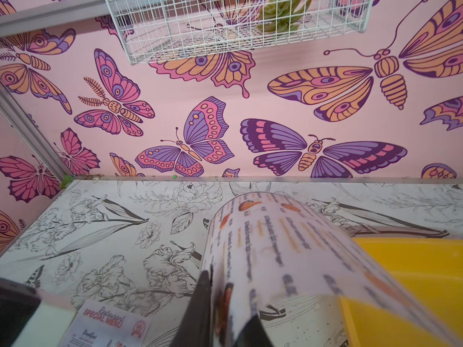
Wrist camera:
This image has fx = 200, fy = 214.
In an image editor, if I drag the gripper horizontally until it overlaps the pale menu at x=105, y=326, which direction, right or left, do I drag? left
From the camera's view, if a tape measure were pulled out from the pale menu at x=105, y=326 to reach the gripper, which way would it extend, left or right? right
